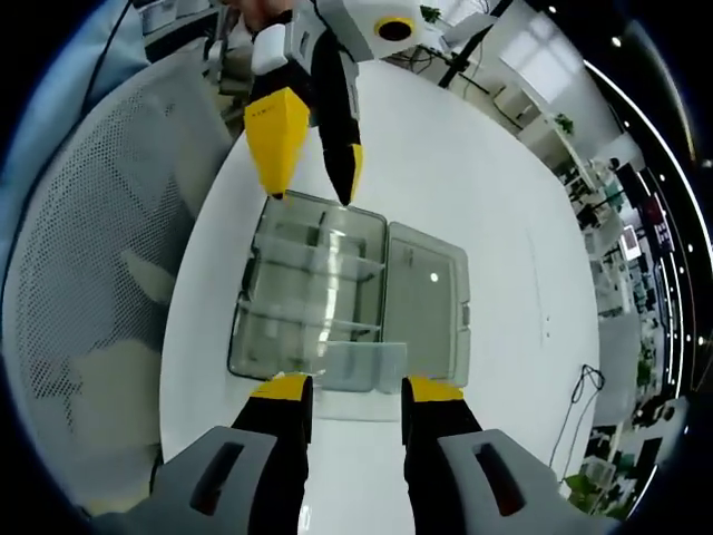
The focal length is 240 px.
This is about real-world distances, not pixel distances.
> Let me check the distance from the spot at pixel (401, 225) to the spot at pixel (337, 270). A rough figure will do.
About 81 mm apart.
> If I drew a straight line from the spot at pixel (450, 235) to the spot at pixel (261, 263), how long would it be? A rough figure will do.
Roughly 252 mm in a straight line.
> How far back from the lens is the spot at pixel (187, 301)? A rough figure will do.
I'd estimate 182 mm.
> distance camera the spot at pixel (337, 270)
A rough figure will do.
237 mm, roughly.
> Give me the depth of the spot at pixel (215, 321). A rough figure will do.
Roughly 187 mm from the viewpoint.
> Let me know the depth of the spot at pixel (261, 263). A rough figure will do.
Roughly 217 mm from the viewpoint.
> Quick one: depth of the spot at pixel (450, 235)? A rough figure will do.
Roughly 317 mm from the viewpoint.
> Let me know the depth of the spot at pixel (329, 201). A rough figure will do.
Somewhere near 213 mm.
